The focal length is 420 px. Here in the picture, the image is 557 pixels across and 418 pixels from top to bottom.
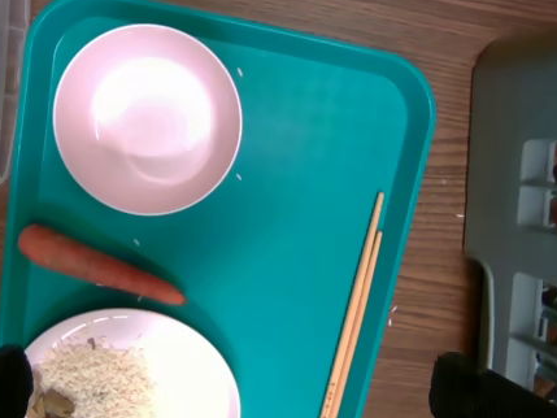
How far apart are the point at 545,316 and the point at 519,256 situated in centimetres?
4.6

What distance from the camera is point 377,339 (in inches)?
14.28

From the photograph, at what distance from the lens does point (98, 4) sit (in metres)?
0.279

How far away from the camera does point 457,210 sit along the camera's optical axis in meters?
0.375

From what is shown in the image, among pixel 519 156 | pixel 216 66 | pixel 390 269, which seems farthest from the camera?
pixel 390 269

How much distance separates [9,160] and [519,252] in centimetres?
37.3

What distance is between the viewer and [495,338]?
354 mm

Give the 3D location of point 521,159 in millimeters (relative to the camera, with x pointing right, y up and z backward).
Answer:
(168, 35, -313)

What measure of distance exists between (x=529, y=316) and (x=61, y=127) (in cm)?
35.8

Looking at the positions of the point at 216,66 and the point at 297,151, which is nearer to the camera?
the point at 216,66

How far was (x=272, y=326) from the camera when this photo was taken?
355 mm

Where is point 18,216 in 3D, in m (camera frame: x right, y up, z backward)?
(-0.190, -0.005, -0.290)

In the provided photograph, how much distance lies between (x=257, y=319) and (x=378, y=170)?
0.515 ft

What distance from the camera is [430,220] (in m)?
0.370

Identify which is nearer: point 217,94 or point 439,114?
point 217,94

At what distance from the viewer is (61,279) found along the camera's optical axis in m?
0.312

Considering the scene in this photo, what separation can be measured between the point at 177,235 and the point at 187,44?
14.0cm

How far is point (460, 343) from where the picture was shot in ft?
1.302

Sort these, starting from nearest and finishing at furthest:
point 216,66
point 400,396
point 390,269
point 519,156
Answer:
point 216,66 < point 519,156 < point 390,269 < point 400,396

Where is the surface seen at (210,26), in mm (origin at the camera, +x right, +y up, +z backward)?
(-48, 129, -297)

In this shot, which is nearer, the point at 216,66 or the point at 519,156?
the point at 216,66

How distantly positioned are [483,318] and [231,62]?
30.1cm

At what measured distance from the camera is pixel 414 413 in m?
0.400
